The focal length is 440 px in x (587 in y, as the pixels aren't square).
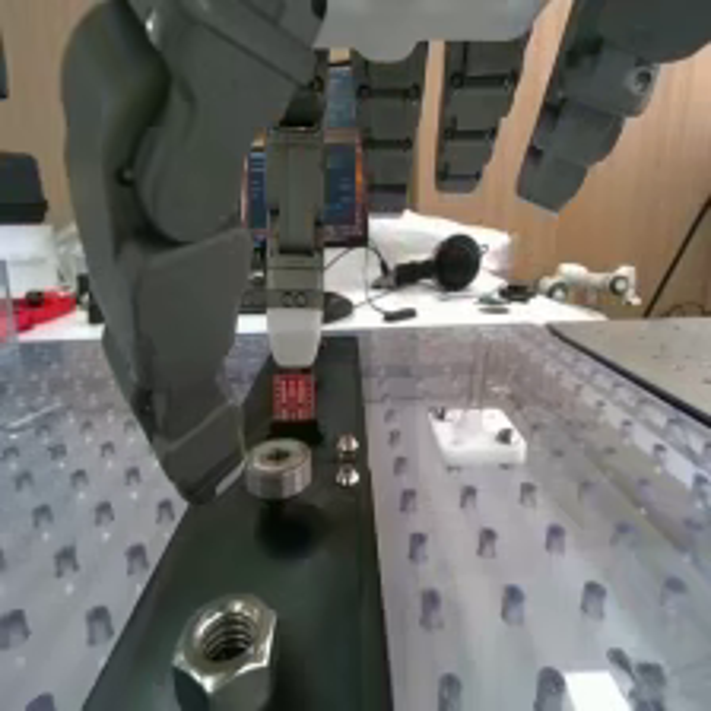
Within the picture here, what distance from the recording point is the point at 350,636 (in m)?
0.11

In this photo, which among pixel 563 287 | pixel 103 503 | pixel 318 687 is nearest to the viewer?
pixel 318 687

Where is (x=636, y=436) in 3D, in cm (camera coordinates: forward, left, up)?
(21.4, -13.7, -3.1)

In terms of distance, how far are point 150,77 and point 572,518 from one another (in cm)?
16.3

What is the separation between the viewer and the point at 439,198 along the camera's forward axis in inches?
94.34

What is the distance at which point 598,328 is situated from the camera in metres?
0.41

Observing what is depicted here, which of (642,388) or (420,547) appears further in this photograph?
(642,388)

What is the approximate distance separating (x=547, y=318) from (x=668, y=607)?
0.66 m

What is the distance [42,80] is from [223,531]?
3.17 metres

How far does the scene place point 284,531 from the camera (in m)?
0.14

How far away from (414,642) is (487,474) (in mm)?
85

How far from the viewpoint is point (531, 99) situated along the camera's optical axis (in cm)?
235.2

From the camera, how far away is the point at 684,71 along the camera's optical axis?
2464 mm

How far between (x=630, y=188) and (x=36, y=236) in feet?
9.50

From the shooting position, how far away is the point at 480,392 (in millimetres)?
271

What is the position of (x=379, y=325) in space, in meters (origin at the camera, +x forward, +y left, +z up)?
(0.725, -0.032, 0.036)

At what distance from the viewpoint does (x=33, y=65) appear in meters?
2.46

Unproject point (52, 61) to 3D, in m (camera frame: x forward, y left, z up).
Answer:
(2.461, 1.754, 1.255)

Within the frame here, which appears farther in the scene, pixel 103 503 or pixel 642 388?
pixel 642 388

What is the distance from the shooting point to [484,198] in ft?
7.92

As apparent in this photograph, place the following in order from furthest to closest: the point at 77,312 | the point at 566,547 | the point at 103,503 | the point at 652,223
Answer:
the point at 652,223 → the point at 77,312 → the point at 103,503 → the point at 566,547

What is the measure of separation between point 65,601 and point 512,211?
257.9 centimetres

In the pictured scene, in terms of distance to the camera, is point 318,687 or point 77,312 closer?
point 318,687
